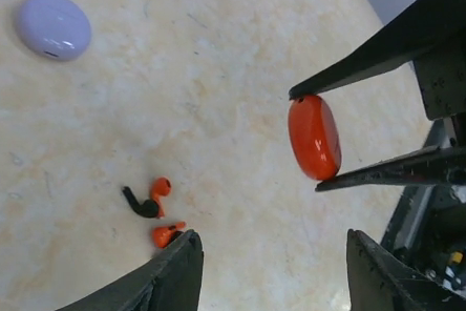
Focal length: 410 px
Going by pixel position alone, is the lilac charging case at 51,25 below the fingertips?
no
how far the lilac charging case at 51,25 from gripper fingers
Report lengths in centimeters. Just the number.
25
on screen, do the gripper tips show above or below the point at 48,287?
above
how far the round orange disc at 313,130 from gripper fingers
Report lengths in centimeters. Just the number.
8
